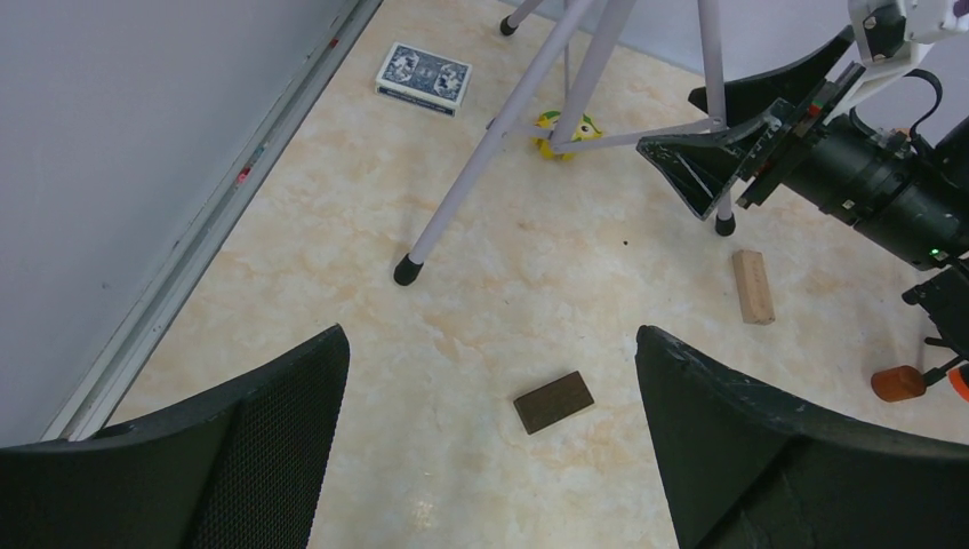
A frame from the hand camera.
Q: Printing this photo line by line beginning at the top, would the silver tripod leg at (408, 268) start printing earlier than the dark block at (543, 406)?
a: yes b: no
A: a: yes
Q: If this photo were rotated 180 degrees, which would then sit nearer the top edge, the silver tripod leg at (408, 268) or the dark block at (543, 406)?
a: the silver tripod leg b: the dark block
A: b: the dark block
